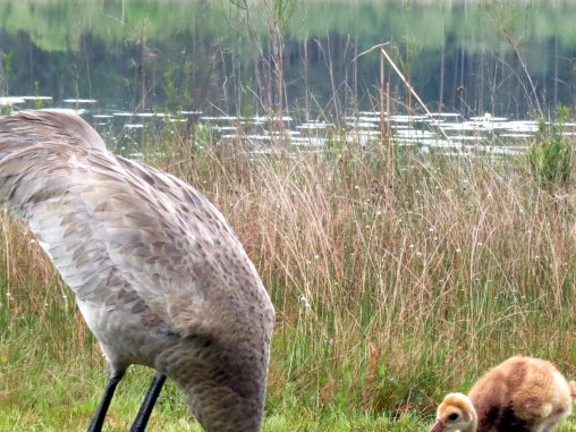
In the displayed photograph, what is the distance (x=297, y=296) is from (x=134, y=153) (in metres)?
8.40

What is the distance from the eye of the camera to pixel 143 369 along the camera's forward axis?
1512 cm

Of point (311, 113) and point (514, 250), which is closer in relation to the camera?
point (514, 250)

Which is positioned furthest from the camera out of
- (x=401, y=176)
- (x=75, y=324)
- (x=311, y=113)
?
(x=311, y=113)

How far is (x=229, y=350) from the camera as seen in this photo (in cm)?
759

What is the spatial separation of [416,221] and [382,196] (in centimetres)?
103

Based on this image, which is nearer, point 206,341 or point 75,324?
point 206,341

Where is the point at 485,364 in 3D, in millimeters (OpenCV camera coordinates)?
(1161, 871, 14413)

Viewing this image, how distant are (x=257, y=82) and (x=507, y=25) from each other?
7.26 feet

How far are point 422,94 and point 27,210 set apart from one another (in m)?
32.6

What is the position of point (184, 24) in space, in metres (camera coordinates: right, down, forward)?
(-2.15, -3.98, 51.40)

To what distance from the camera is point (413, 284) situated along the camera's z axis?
15.3m

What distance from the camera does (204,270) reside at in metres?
7.68

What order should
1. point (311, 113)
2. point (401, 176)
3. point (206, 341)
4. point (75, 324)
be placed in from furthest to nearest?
1. point (311, 113)
2. point (401, 176)
3. point (75, 324)
4. point (206, 341)

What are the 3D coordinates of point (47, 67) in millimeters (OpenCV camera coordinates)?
(-4455, -2745, 45824)

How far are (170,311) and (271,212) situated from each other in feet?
28.5

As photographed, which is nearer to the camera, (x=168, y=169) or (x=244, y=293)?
(x=244, y=293)

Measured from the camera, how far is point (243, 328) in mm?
7637

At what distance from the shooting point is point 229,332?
7.58 metres

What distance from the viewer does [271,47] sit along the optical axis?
19393 millimetres

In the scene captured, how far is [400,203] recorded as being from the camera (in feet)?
59.3

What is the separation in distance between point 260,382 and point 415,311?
741cm

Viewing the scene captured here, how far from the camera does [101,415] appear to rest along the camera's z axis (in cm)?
846
